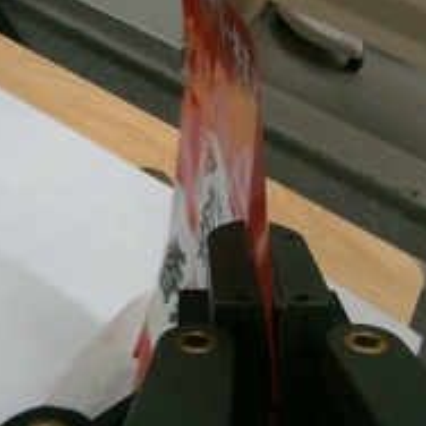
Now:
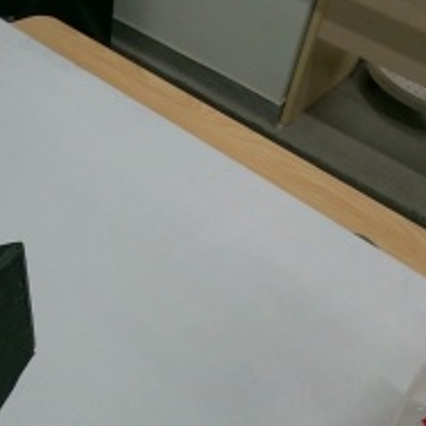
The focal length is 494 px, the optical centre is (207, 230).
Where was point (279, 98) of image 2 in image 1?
[180, 42]
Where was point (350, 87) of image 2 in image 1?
[259, 28]
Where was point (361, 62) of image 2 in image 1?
[270, 3]
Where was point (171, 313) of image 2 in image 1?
out of view
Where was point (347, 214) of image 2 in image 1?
[146, 148]
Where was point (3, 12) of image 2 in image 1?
out of view
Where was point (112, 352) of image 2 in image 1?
out of view
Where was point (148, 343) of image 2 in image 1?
out of view
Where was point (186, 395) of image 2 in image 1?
out of view
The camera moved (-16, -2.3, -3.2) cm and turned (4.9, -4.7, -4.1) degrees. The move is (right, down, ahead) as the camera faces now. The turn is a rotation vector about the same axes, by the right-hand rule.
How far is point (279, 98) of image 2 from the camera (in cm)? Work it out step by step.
Match in image 1: (180, 42)
Lens distortion: small
Corrected for the turn = (180, 42) rotated by (-4.9, 4.7, 4.1) degrees = (232, 89)
Disparity in x = 232 - 279 = -47 px
Pixels from centre = 232 - 207 = 25 px
Depth = (focal length × move right - pixels from centre × move ahead) / disparity = (494 × (-16) - 25 × (-3.2)) / (-47) = (-7904 - (-80)) / (-47) = -7824 / (-47) = 166.5 cm
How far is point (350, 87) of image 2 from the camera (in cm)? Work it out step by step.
Match in image 1: (259, 28)
Lens distortion: small
Corrected for the turn = (259, 28) rotated by (-4.9, 4.7, 4.1) degrees = (311, 79)
Disparity in x = 311 - 350 = -39 px
Pixels from centre = 311 - 207 = 104 px
Depth = (focal length × move right - pixels from centre × move ahead) / disparity = (494 × (-16) - 104 × (-3.2)) / (-39) = (-7904 - (-332.8)) / (-39) = -7571.2 / (-39) = 194.1 cm
